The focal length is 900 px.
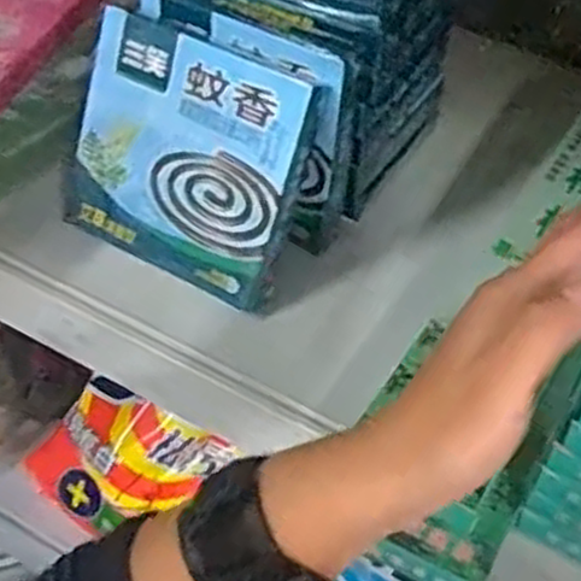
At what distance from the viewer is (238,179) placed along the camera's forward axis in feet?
1.648

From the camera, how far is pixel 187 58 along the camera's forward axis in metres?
0.492

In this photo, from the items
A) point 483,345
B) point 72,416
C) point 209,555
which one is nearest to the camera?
point 483,345

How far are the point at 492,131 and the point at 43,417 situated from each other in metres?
0.490

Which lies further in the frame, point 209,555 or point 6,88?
point 6,88

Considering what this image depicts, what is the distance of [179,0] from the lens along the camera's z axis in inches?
19.91

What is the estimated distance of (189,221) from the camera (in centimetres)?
52.0

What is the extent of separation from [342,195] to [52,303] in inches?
7.16

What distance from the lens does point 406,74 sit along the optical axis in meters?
0.562

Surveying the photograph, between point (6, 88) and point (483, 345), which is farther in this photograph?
point (6, 88)

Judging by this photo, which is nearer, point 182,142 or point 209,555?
point 209,555

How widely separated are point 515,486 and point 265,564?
0.171 meters

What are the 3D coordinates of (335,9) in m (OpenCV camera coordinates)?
(0.025, -0.156, 0.500)

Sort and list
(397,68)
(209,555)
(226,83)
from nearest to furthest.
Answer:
1. (209,555)
2. (226,83)
3. (397,68)

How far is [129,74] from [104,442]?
1.144 ft

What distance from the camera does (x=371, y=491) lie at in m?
0.296

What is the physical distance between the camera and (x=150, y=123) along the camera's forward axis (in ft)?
1.708

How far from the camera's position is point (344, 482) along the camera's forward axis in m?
0.298

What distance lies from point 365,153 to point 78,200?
0.177m

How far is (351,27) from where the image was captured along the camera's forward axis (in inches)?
19.48

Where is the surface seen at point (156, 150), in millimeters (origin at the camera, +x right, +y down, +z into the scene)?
(-77, -80, 522)

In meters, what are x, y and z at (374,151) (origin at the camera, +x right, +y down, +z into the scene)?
(0.053, -0.088, 0.568)

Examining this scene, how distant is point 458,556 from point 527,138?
0.377 meters
